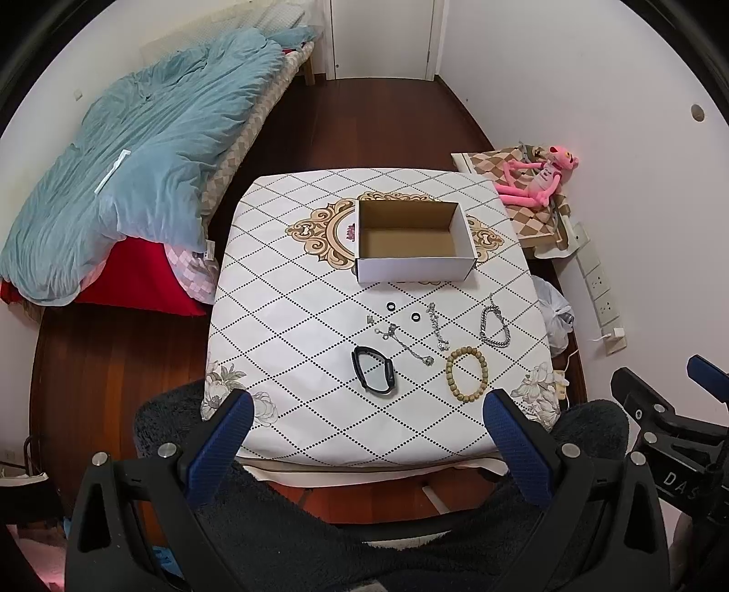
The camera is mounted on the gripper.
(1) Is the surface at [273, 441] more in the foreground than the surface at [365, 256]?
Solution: yes
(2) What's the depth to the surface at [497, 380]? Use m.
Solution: 0.388 m.
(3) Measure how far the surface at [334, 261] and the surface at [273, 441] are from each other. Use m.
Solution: About 0.306 m.
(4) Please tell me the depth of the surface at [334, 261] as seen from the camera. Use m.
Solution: About 0.475 m from the camera.
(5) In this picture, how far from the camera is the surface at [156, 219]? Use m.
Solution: 0.420 m, roughly.
